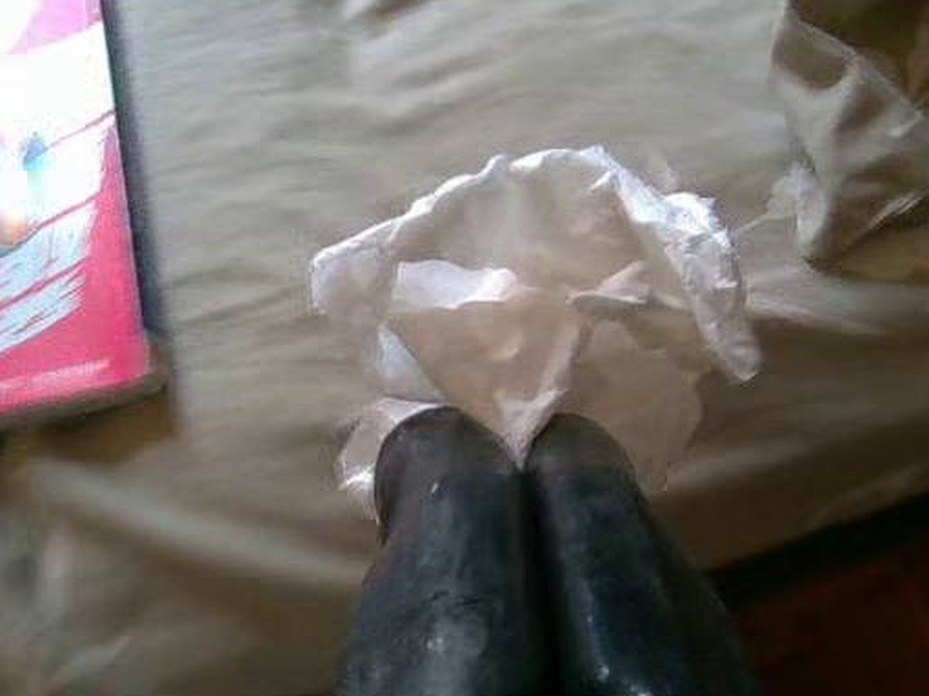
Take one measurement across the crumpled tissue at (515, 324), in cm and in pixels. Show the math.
True size ≈ 5.3 cm
Edges: (358, 331), (745, 314)
Size in pixels = sqrt((745 - 358)^2 + (331 - 314)^2) = 387 px
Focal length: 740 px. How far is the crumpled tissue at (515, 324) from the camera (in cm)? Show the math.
Depth = focal length * true size / size in pixels = 740 * 5.3 / 387 = 10.1 cm
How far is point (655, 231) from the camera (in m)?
0.099
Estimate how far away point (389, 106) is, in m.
0.295
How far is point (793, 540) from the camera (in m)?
0.304
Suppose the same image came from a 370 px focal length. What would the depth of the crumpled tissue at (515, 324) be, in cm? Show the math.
Depth = focal length * true size / size in pixels = 370 * 5.3 / 387 = 5.1 cm
